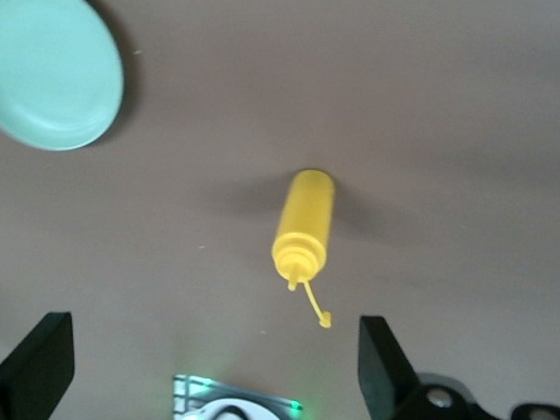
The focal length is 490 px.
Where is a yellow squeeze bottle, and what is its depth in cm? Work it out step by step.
Location: (305, 223)
Endpoints: (272, 247), (327, 249)
Span in pixels = √((327 - 272)² + (249 - 247)²) = 55 px
Real span ≈ 4.8 cm
Distance = focal length · real span / span in pixels = 490 · 4.8 / 55 = 42.8 cm
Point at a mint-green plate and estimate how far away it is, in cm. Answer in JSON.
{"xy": [39, 60], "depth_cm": 55.6}
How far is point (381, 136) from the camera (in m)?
0.513
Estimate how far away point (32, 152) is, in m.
0.621
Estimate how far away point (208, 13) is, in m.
0.498
